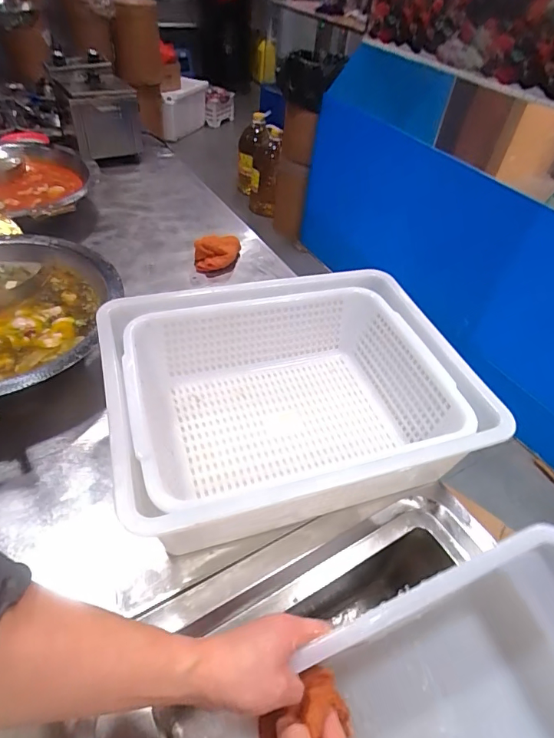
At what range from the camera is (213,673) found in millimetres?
355

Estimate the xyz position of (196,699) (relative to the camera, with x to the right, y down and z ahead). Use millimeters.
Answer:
(-63, 260, 350)

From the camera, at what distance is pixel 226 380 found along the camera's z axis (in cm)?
78.3

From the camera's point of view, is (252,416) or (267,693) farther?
(252,416)

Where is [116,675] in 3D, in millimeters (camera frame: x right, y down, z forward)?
(-116, 220, 321)

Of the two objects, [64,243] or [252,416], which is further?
[64,243]

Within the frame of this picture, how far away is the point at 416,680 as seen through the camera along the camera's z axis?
0.478 metres

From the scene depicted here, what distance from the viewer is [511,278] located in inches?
70.12

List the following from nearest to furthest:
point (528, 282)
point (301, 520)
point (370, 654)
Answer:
point (370, 654) < point (301, 520) < point (528, 282)

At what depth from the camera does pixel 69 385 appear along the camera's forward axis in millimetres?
804

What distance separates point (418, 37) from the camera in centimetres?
174.2

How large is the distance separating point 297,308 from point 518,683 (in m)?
0.574

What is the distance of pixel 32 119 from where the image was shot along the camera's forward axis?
1575 millimetres

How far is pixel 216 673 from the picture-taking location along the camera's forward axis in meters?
0.356

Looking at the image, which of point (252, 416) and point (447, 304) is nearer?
point (252, 416)

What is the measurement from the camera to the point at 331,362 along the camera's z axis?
83.8cm

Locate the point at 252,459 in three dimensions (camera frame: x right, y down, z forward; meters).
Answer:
(-0.038, 0.139, 0.680)

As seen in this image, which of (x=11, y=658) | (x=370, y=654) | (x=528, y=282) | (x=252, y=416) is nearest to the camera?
(x=11, y=658)

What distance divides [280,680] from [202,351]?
0.502 meters

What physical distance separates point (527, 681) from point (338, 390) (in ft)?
1.517

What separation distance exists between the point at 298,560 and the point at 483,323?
173.6cm

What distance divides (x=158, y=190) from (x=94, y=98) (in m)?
0.315

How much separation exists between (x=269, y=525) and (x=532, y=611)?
31.2 centimetres
